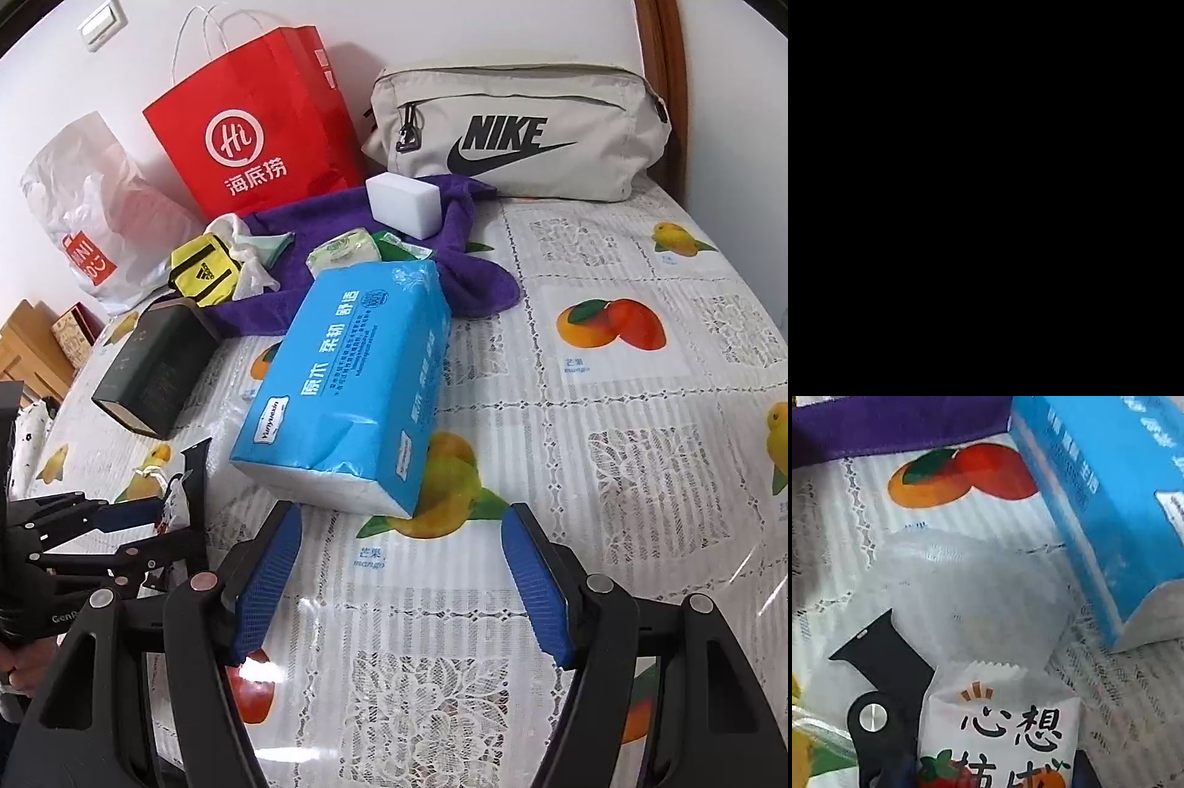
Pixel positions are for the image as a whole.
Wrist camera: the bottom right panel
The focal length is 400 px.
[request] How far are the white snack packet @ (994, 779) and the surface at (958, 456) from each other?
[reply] 181mm
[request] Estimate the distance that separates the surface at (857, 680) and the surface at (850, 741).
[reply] 25mm
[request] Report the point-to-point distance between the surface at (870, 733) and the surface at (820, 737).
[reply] 21mm
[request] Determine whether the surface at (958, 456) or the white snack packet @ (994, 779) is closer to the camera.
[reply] The white snack packet @ (994, 779)
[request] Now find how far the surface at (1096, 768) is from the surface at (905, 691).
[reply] 78mm
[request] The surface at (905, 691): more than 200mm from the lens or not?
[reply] Nope
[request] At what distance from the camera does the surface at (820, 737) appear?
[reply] 131mm
